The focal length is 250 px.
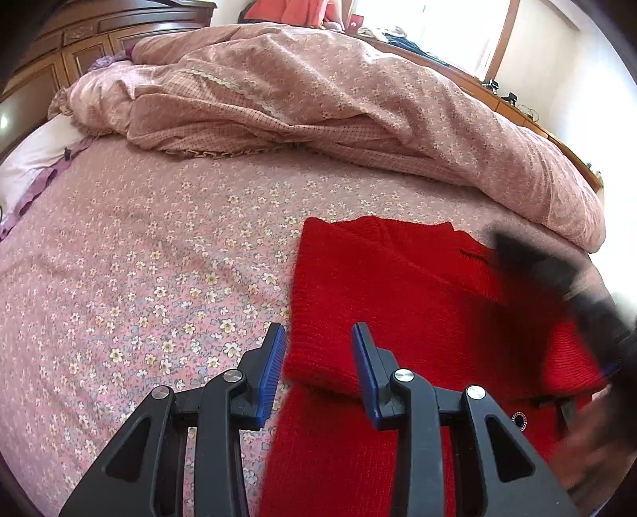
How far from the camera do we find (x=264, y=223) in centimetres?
24.9

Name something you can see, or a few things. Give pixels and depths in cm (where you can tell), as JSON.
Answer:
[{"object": "metal snap button", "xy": [518, 418]}, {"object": "floral bedsheet", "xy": [139, 278], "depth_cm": 17.9}, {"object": "red sweater", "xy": [418, 310], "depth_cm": 19.9}, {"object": "rumpled pink duvet", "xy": [318, 92], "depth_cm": 25.6}]

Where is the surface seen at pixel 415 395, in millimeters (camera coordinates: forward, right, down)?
(64, 30, 40)

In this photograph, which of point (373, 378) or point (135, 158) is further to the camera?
point (135, 158)

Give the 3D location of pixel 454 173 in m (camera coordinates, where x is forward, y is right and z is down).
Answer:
(0.336, 0.223, -0.155)

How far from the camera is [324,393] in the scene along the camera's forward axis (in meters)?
0.144

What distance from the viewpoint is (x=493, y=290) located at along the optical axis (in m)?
0.242

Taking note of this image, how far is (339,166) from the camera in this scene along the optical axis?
1.109ft

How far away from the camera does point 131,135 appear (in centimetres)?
29.5

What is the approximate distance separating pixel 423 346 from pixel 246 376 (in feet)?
0.499

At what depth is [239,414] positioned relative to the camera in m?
0.066

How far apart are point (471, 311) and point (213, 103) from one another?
1.345ft

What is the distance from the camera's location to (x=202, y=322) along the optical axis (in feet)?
0.558

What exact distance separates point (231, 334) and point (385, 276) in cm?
13.6

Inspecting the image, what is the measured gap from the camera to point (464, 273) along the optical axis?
0.245 meters

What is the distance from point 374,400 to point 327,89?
12.91 inches

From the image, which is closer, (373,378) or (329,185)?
(373,378)

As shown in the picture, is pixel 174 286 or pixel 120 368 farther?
pixel 174 286
